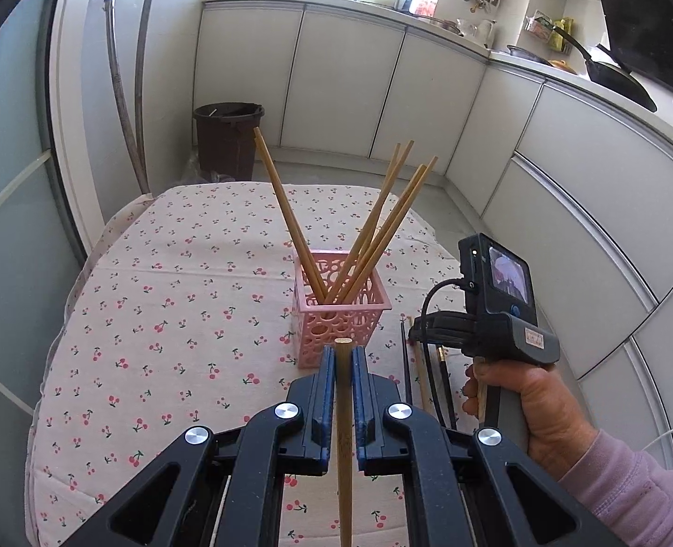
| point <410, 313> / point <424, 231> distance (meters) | 0.200 |
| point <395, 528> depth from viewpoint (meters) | 0.179 |
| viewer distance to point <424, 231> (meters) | 0.514 |
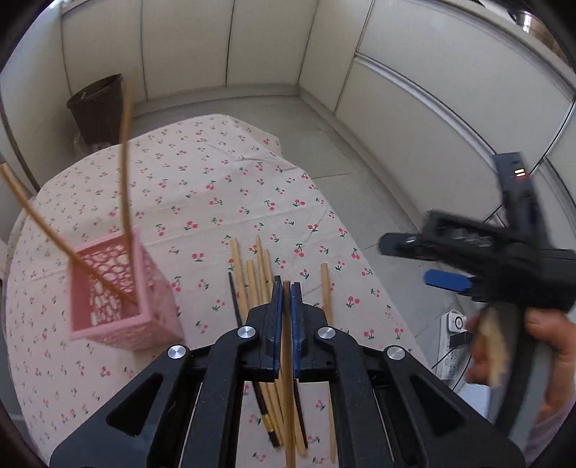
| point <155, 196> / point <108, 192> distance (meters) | 0.095 |
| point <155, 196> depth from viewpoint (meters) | 0.267 |
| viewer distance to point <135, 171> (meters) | 0.287 |
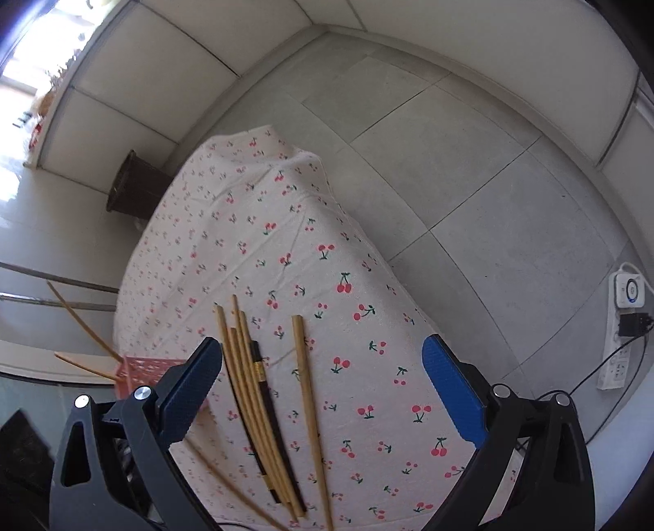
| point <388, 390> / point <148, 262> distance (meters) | 0.451 |
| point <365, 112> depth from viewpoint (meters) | 0.551 |
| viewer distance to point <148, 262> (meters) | 0.393 |
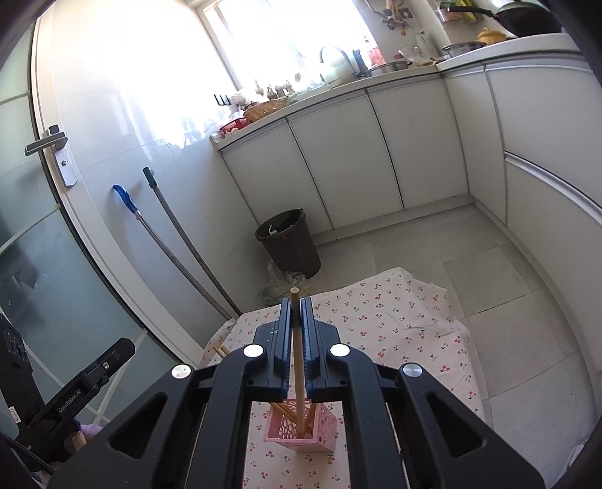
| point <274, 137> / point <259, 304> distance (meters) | 0.816 |
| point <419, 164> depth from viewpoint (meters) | 0.966 |
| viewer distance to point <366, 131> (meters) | 0.938 |
